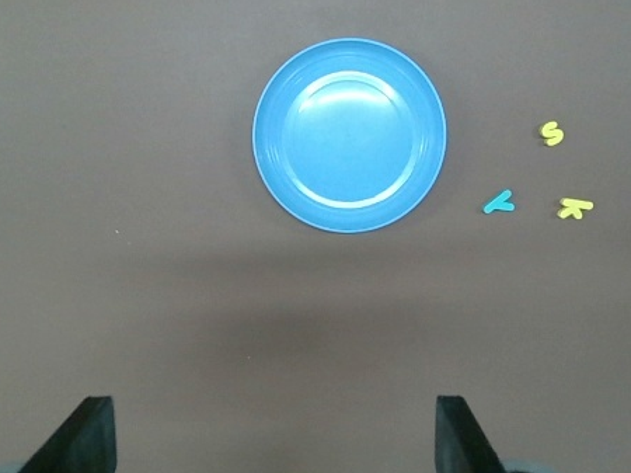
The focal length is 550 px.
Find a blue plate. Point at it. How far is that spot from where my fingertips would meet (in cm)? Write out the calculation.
Where the fingertips would meet: pixel (277, 408), depth ≈ 16.4 cm
Blue plate: pixel (349, 118), depth ≈ 57.1 cm
Forward = object depth − fingertip depth = 57.1 − 16.4 = 40.7 cm
Right of the fingertips ≈ 5.1 cm
Down from the fingertips ≈ -15.0 cm
Distance = √(forward² + right² + down²) = √(40.7² + 5.1² + (-15.0)²) = 43.7 cm
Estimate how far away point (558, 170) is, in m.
0.584
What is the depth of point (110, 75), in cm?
57.3
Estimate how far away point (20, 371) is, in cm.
61.7
